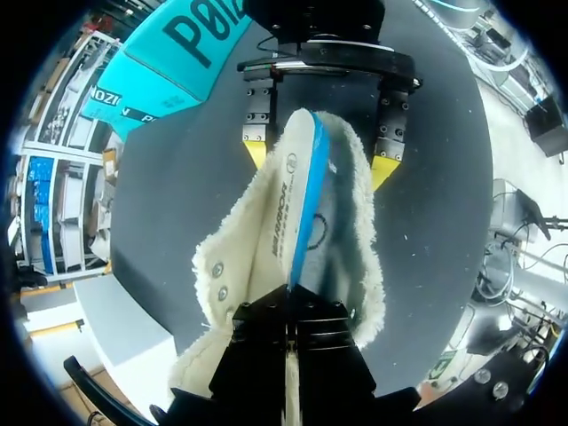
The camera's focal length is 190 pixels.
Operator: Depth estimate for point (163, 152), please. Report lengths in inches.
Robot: Its depth is about 10.6 inches.
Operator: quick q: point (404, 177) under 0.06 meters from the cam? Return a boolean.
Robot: False
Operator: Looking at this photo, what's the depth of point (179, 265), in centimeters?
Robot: 23.8 centimeters, roughly.
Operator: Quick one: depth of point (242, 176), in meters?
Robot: Close to 0.207 meters.
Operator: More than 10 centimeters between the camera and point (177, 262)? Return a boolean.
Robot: True
